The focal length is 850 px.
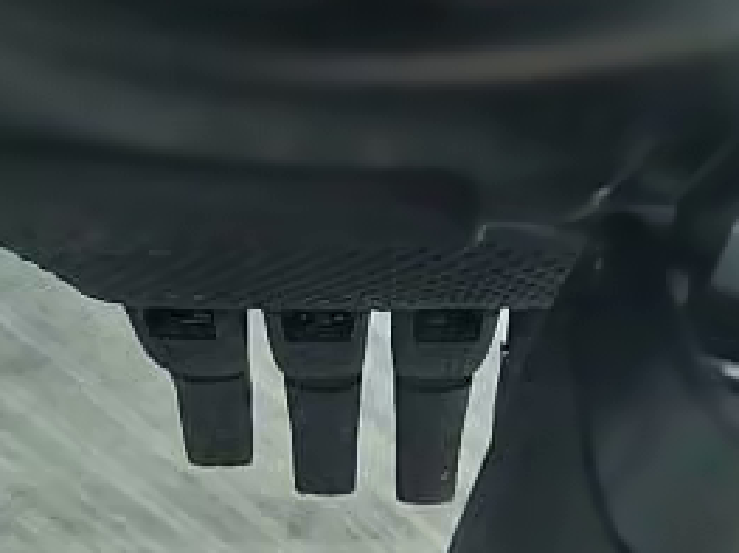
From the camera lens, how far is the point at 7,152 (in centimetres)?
5.9

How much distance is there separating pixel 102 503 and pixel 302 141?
693 mm

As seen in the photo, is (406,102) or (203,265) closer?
(406,102)

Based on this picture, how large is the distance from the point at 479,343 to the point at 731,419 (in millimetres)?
76

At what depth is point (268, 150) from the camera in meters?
0.058

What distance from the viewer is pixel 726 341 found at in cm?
6.3

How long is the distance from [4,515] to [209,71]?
67.1 centimetres

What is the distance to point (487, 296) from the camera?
3.53 inches

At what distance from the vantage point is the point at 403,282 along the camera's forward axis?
0.284 ft

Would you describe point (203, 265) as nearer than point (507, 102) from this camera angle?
No

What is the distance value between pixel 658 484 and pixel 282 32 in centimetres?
4.1

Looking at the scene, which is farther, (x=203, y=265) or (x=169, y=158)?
(x=203, y=265)

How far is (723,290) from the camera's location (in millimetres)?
62

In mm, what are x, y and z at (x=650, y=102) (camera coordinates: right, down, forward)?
(17, -10, 55)

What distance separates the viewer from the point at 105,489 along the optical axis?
0.691 meters

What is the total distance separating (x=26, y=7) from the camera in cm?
5.3

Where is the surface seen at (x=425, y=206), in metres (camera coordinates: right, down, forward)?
(0.004, -0.005, 0.063)

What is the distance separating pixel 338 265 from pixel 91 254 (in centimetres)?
2.2

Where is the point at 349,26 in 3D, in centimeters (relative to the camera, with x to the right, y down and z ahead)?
(-0.1, -1.4, 5.3)

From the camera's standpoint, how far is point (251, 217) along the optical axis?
2.55 inches
